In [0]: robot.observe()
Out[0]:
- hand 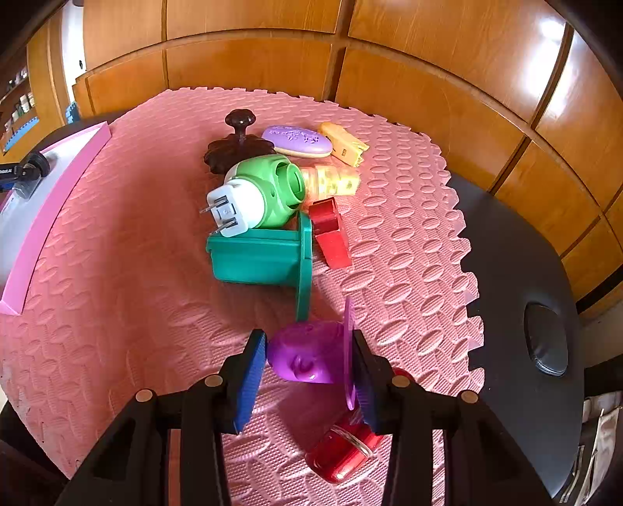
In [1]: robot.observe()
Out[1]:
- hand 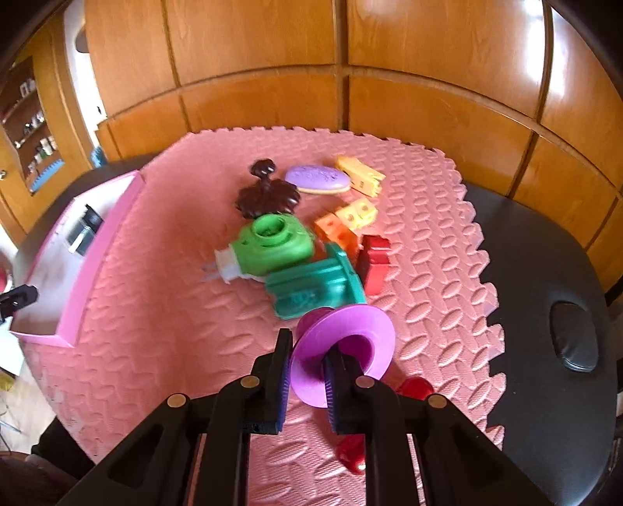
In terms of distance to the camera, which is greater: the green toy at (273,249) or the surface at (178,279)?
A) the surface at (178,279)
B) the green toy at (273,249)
A
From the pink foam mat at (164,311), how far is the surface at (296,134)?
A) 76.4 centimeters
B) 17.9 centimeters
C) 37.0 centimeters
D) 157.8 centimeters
C
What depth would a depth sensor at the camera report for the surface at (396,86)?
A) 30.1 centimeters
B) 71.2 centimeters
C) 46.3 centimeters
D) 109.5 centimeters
A
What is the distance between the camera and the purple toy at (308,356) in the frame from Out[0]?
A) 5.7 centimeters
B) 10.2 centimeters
B
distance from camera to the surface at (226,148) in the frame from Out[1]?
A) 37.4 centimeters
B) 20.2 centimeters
A
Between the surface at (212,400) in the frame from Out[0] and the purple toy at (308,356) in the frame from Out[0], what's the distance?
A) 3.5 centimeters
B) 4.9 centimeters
B
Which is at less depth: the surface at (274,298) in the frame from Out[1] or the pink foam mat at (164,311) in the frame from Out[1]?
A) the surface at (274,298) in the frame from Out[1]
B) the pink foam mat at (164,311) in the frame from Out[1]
A
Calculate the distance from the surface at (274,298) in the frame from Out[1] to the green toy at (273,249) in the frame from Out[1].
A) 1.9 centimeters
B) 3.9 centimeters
B
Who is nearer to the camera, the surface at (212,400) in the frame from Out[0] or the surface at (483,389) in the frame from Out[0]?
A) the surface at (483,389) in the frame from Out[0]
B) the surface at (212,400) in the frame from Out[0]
B
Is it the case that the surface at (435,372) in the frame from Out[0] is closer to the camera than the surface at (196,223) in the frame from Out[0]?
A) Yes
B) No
A
